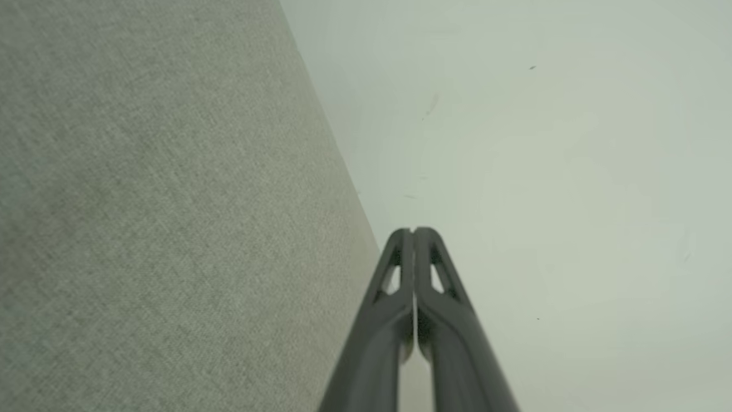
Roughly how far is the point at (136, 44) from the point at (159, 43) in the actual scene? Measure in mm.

13mm

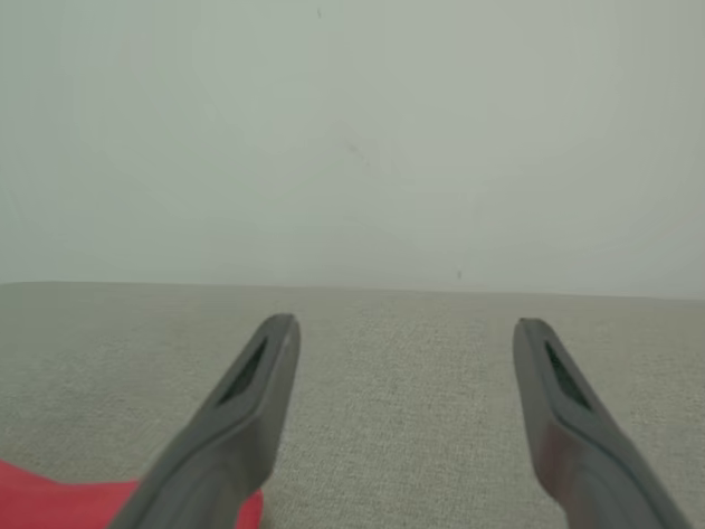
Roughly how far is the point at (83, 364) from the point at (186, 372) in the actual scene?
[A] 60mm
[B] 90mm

[B]

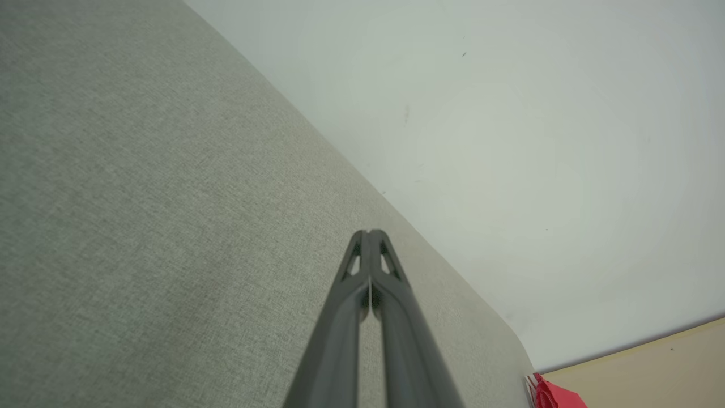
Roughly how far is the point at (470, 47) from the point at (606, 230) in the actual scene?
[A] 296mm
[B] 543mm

[B]

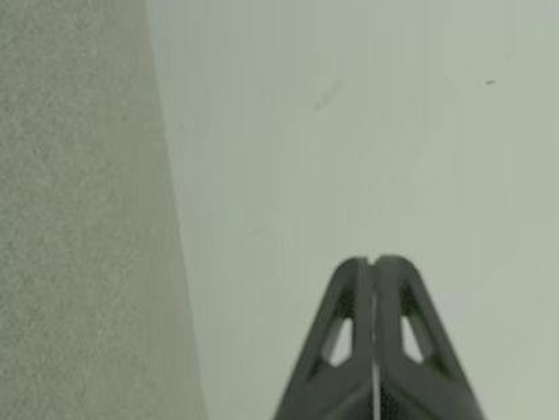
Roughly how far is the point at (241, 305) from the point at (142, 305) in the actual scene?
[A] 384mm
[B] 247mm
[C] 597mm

[A]

